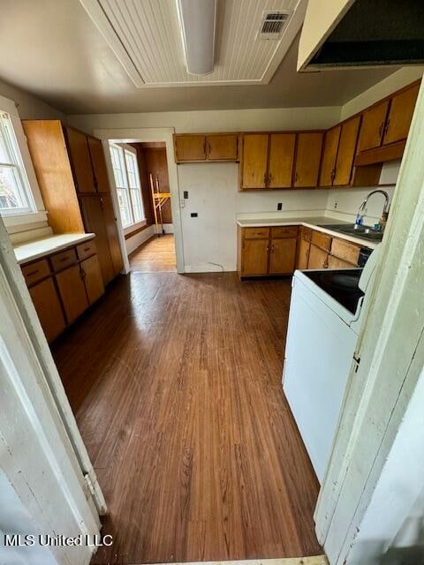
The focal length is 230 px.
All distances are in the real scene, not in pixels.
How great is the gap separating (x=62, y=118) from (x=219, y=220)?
2756 millimetres

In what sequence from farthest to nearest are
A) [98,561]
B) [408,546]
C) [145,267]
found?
[145,267]
[98,561]
[408,546]

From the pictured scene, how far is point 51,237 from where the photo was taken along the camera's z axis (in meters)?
2.83

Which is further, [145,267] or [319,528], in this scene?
[145,267]

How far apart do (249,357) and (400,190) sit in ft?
5.86

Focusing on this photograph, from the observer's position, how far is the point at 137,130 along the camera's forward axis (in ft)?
11.6

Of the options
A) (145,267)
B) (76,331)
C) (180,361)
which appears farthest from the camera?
(145,267)

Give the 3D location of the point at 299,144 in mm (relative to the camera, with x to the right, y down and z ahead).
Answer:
(1258, -1999, 3340)

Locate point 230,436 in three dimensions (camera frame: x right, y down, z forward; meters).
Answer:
(0.11, 0.92, 1.38)

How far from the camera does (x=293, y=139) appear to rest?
332 cm

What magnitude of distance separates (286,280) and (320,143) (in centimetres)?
205

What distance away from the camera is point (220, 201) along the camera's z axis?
3.86 meters

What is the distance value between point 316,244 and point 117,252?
318cm

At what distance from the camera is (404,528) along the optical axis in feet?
2.30

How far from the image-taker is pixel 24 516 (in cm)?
63

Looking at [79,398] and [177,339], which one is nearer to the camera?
[79,398]

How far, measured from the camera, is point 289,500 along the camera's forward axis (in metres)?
1.09

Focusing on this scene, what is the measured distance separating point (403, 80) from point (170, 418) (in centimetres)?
378

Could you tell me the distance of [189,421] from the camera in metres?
1.48

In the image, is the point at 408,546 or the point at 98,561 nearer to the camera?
the point at 408,546

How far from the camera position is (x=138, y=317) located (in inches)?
109

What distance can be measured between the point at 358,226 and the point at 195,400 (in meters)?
2.79

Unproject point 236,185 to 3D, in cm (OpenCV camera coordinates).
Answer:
(40, -158, 378)
